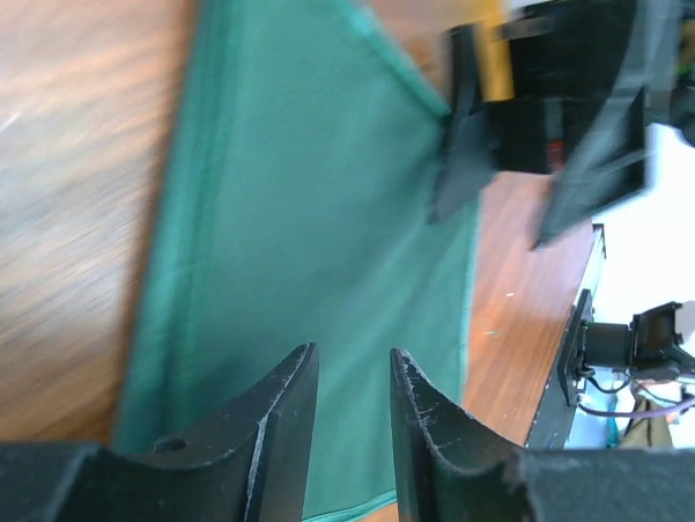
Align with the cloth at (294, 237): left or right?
Left.

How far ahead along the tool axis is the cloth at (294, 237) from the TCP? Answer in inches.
2.4 in.

